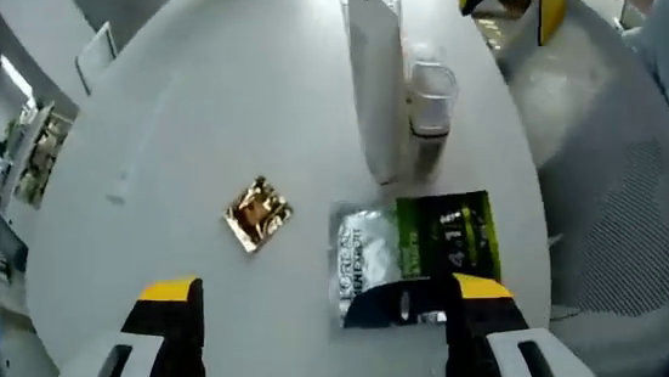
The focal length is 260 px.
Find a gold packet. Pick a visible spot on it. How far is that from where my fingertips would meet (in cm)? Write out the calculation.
Where the fingertips would meet: at (311, 269), depth ≈ 12.4 cm
Gold packet: at (260, 210), depth ≈ 26.2 cm
Ahead = object depth − fingertip depth = 26.2 − 12.4 = 13.8 cm
Right of the fingertips ≈ -5.6 cm
Down from the fingertips ≈ -0.8 cm
Straight-line distance = √(ahead² + right² + down²) = √(13.8² + (-5.6)² + (-0.8)²) = 14.9 cm
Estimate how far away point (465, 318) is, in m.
0.07
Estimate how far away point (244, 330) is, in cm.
20.7
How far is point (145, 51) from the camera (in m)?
0.62
